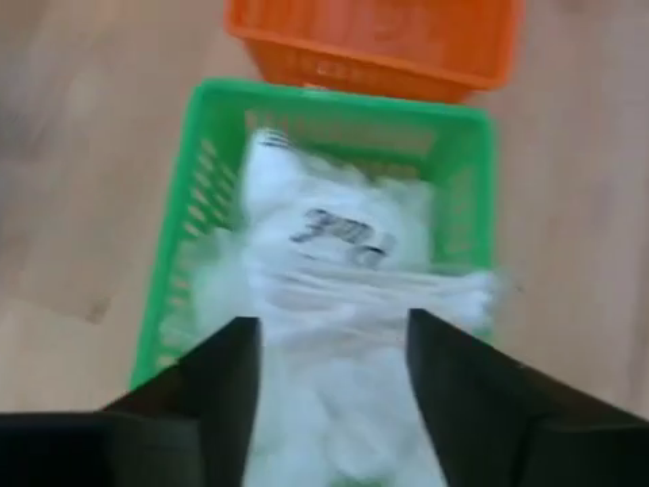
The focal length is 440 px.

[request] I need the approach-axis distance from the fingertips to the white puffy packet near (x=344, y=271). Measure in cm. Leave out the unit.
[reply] 3.7
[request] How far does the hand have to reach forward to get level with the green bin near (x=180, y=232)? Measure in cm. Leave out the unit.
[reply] 5.5
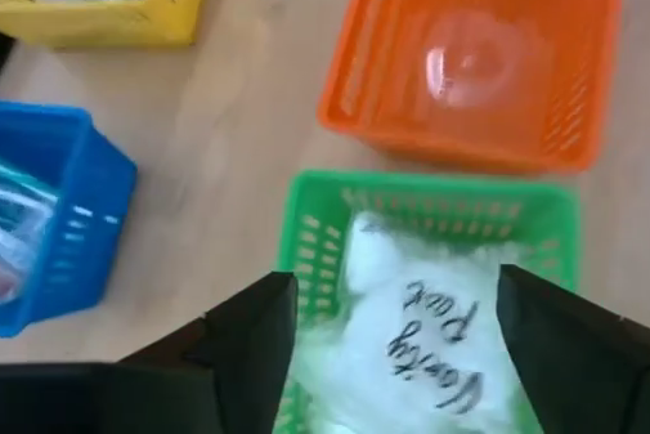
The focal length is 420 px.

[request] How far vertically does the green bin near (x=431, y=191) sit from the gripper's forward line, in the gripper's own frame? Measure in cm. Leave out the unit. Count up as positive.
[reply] 0.5
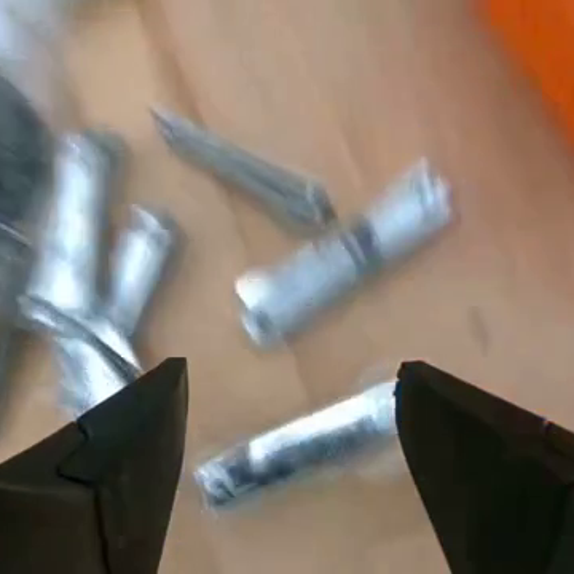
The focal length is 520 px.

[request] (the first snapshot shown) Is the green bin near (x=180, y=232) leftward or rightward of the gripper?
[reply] left
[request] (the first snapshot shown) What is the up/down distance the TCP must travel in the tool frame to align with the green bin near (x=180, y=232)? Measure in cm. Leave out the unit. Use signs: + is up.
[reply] 0.6
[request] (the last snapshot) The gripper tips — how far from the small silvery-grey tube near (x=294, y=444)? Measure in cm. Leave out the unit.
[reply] 6.4
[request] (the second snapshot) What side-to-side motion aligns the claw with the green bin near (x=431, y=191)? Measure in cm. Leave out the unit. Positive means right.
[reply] 1.9
